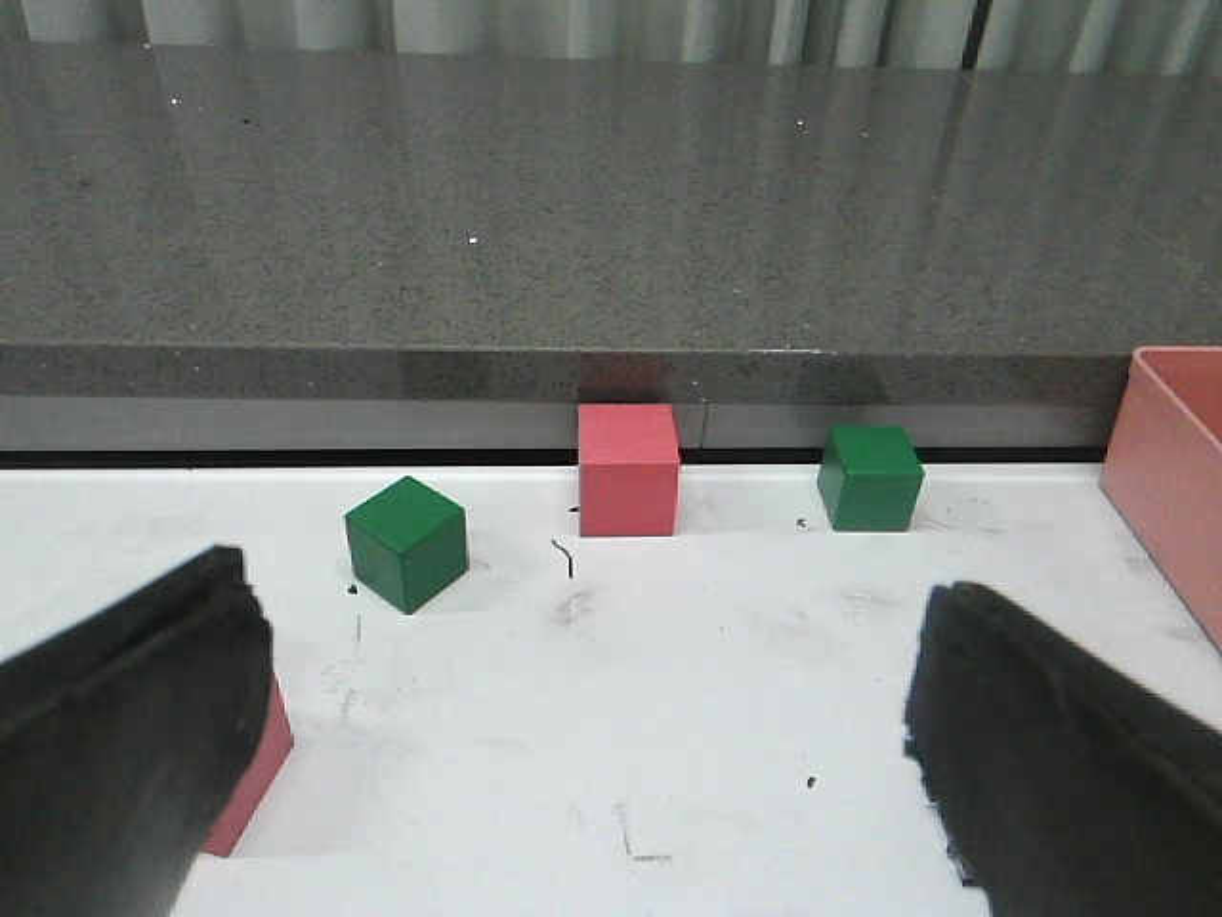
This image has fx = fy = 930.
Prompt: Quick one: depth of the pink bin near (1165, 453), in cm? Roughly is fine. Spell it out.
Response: fifty-six centimetres

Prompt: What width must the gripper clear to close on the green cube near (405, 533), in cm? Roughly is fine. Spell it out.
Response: seven centimetres

